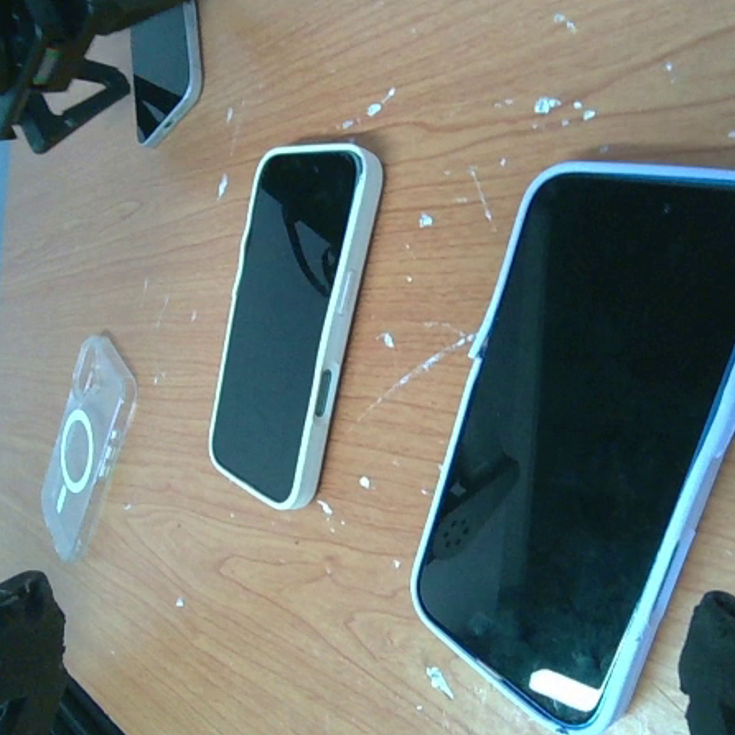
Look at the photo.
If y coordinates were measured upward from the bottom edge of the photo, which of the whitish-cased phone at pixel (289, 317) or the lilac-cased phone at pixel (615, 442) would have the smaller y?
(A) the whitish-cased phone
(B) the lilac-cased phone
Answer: B
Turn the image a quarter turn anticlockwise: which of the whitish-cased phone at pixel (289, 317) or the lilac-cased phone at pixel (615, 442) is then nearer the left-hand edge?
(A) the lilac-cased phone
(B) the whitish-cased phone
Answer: B
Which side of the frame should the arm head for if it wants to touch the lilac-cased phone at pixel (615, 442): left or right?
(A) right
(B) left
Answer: A
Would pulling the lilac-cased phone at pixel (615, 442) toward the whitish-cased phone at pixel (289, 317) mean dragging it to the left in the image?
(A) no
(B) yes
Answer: B
